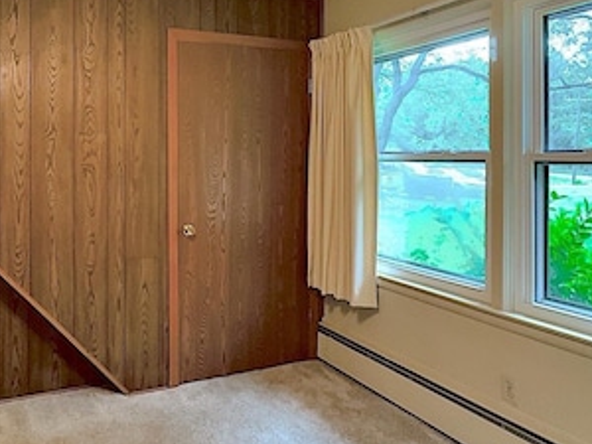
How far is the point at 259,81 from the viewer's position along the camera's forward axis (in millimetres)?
3212

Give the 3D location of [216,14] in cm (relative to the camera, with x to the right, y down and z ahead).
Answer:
(-48, -123, 302)

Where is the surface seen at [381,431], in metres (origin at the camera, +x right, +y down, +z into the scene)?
(0.35, 0.95, 2.75)

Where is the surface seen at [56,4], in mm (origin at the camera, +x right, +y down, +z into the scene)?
(-1256, -1140, 2510)

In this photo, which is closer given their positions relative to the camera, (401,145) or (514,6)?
(514,6)

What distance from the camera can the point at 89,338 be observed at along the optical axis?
2.82 meters

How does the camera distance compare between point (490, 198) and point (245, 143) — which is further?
point (245, 143)

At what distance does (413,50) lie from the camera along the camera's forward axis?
2.93 metres

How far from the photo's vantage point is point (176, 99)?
9.59 feet

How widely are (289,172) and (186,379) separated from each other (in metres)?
1.37

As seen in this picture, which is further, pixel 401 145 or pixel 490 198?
pixel 401 145

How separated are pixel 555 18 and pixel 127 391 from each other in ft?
8.81

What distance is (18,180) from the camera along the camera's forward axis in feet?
8.30

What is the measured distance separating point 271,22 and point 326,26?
365 millimetres

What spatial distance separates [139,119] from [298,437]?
177cm

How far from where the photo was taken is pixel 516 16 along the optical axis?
92.7 inches

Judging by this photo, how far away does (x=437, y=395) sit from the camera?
9.19 ft

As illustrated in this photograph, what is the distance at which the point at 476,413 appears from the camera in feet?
8.58

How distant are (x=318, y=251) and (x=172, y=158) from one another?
3.43 ft

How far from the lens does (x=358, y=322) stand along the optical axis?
10.8 feet

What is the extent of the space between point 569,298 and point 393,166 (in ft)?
3.59
